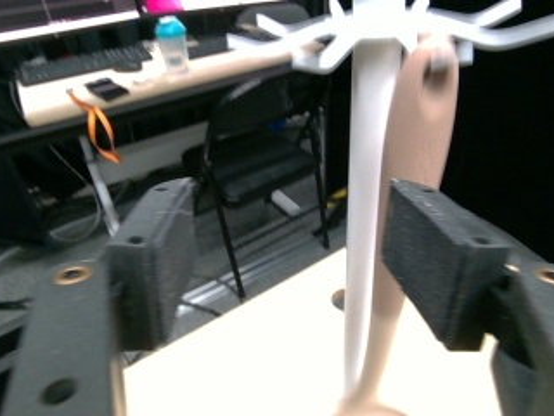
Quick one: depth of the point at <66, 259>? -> 161.2 centimeters
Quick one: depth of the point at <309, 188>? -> 201.4 centimeters
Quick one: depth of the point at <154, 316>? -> 7.6 centimeters
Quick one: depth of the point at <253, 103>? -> 111.1 centimeters
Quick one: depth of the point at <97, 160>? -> 152.4 centimeters
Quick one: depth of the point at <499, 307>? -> 7.3 centimeters
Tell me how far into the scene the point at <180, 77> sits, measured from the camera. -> 116.0 centimeters
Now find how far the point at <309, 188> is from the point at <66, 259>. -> 120.9 centimeters
